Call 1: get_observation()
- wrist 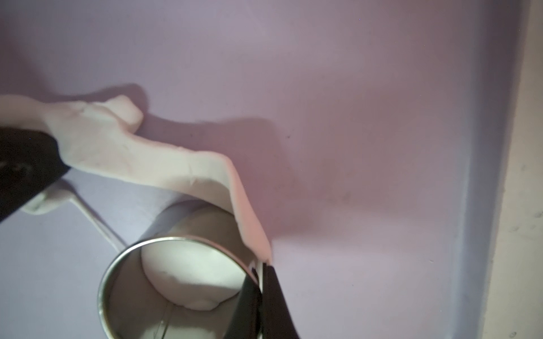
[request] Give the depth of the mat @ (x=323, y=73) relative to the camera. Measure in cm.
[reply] 9 centimetres
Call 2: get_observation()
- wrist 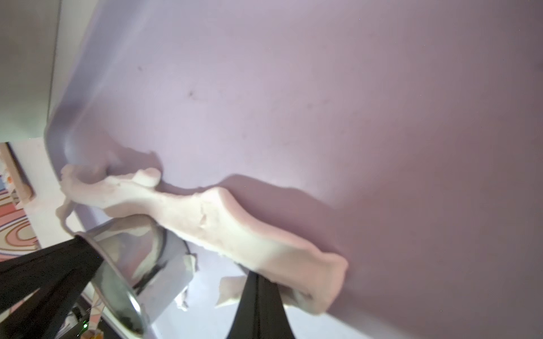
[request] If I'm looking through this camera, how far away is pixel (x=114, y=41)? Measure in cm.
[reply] 9 centimetres
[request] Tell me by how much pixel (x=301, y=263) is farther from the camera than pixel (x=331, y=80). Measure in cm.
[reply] 2 centimetres
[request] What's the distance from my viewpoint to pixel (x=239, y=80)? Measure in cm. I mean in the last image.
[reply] 7 centimetres
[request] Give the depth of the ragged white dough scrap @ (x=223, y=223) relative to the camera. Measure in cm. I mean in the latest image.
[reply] 9 centimetres
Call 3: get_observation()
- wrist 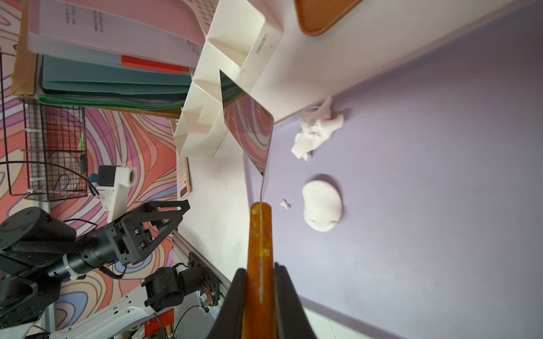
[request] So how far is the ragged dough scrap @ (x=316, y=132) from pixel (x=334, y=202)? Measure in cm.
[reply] 9 centimetres
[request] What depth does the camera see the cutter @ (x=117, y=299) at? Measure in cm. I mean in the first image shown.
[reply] 9 centimetres
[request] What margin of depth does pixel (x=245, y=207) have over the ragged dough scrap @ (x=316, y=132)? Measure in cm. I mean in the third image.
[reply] 15 centimetres
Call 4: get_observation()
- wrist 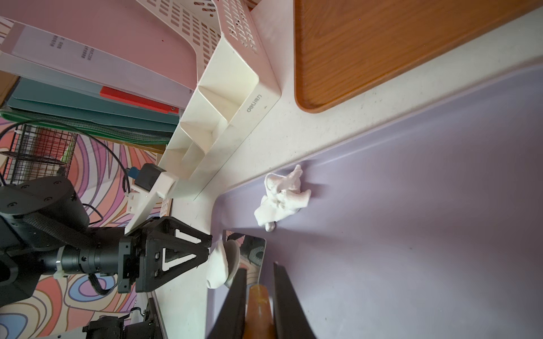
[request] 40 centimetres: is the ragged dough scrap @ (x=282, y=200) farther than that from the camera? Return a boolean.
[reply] False
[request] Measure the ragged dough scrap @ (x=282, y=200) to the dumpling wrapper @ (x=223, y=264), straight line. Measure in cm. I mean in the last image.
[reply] 11 centimetres
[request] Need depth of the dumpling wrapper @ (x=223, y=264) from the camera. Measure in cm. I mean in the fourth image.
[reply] 24 centimetres
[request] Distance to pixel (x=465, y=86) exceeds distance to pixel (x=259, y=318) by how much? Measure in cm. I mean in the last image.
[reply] 6 centimetres
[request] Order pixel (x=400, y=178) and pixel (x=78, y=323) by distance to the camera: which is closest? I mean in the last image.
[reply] Pixel (x=400, y=178)
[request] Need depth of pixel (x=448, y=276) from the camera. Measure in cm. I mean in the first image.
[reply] 13 centimetres
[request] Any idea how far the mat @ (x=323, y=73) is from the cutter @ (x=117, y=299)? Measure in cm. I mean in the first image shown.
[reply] 14 centimetres
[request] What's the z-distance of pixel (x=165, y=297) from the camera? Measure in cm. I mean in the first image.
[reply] 10 centimetres
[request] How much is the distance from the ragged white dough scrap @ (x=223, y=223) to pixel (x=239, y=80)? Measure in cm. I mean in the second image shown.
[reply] 6 centimetres
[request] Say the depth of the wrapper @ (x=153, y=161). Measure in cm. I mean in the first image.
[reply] 9 centimetres
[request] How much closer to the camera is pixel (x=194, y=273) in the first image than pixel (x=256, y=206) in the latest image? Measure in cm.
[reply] 17 centimetres
